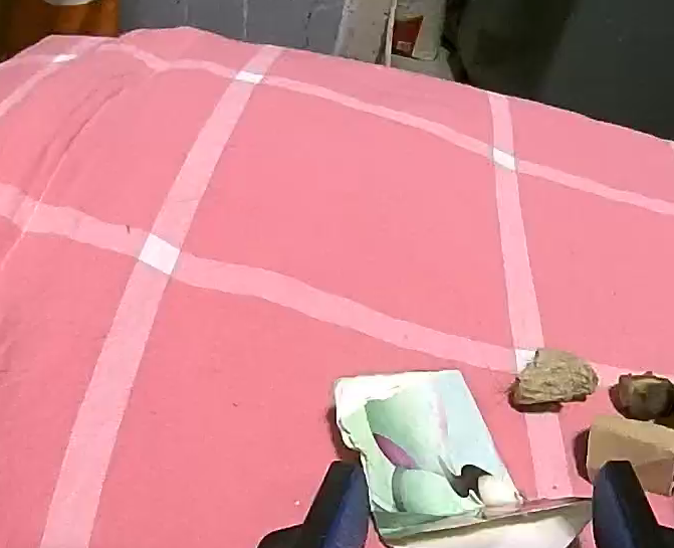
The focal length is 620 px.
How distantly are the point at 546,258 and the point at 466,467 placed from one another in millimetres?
98

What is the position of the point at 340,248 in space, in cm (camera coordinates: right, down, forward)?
(0.1, -0.7, 17.9)

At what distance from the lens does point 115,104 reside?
197mm

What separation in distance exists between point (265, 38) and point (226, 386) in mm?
526

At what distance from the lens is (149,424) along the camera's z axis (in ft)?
0.410

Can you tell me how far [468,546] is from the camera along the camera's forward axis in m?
0.109

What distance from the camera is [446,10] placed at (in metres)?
1.451

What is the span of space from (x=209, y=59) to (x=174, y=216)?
0.103 m

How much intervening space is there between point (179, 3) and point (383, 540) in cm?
56.8

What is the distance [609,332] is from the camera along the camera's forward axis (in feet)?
0.594

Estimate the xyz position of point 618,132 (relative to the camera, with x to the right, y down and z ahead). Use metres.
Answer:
(0.141, -0.075, 0.287)

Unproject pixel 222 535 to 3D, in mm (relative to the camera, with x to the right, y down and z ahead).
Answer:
(-24, 50, 112)

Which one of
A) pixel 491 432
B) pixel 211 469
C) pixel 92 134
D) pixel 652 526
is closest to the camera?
pixel 652 526

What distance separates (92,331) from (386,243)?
9.1cm

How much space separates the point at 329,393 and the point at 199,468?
37mm

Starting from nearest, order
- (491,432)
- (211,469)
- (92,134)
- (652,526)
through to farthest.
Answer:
(652,526), (211,469), (491,432), (92,134)

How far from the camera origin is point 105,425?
4.78 inches

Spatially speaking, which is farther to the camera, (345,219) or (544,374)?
(345,219)

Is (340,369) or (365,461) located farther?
(340,369)

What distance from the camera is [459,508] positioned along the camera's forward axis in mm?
120

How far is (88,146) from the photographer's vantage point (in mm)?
177

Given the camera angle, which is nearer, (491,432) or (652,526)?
(652,526)

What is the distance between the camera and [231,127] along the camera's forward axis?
0.663 feet
